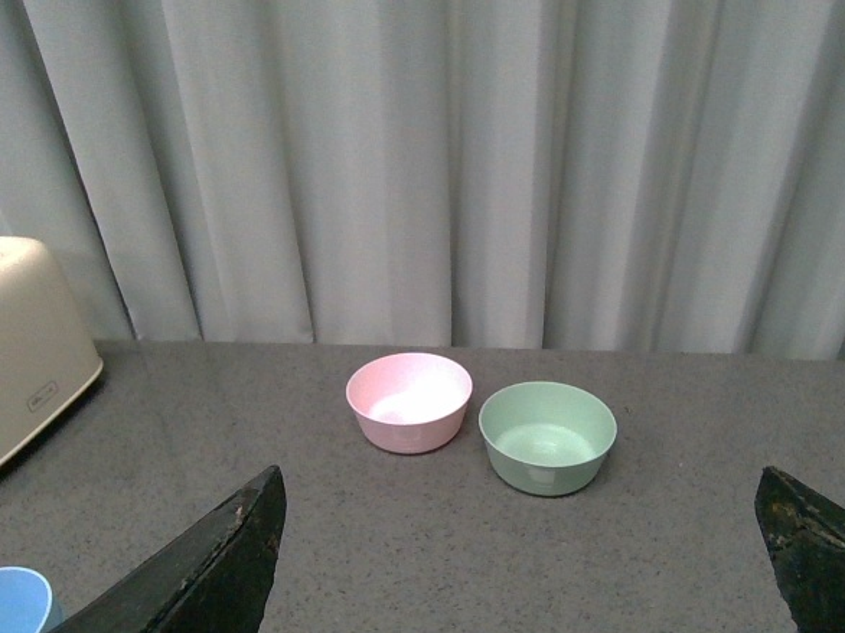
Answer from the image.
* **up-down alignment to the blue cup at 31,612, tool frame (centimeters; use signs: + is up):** -21
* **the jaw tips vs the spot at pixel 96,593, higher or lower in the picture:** higher
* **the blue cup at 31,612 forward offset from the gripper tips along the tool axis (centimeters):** 12
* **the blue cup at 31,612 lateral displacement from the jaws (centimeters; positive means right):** -25
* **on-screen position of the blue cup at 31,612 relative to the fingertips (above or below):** below
